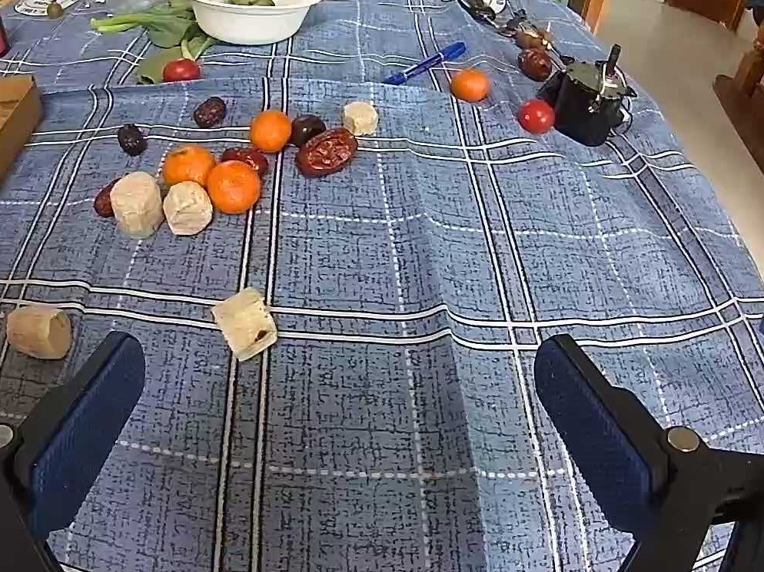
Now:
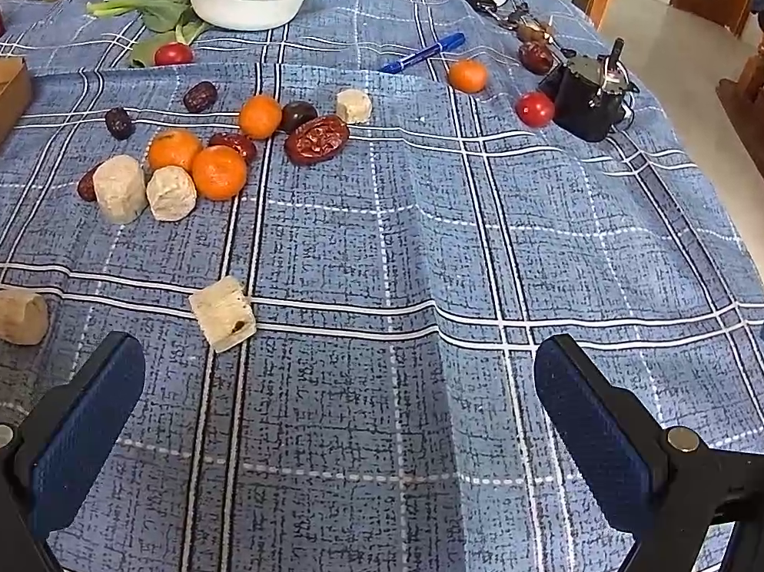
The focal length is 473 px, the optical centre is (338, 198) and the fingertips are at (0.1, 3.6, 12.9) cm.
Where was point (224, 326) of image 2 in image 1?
[247, 335]
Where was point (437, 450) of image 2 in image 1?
[454, 447]
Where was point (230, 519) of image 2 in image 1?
[258, 520]
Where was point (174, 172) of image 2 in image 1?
[189, 187]
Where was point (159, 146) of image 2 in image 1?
[173, 162]
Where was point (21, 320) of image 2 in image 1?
[45, 336]
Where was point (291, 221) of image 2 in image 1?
[305, 232]
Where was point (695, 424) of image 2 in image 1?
[697, 416]
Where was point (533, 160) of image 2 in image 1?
[536, 166]
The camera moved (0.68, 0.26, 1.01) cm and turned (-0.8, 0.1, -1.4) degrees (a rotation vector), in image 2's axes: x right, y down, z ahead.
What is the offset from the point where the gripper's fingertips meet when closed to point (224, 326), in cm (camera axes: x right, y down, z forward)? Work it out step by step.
Same point in image 1: (247, 335)
Lens distortion: too large to triangulate
Estimated depth ≈ 19.8 cm
Right of the camera ≈ -5.0 cm
Down from the camera ≈ 5.6 cm
Offset = (right, down, depth) - fingertips = (-5.0, 5.6, 19.8) - (0.1, 3.6, 12.9) = (-5.1, 2.0, 6.9) cm
Between the fingers? no
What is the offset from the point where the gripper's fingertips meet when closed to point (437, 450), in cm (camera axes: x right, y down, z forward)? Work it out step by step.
Same point in image 1: (454, 447)
Lens distortion: too large to triangulate
Estimated depth ≈ 18.2 cm
Right of the camera ≈ 4.3 cm
Down from the camera ≈ 11.0 cm
Offset = (right, down, depth) - fingertips = (4.3, 11.0, 18.2) - (0.1, 3.6, 12.9) = (4.2, 7.4, 5.3) cm
Between the fingers? no
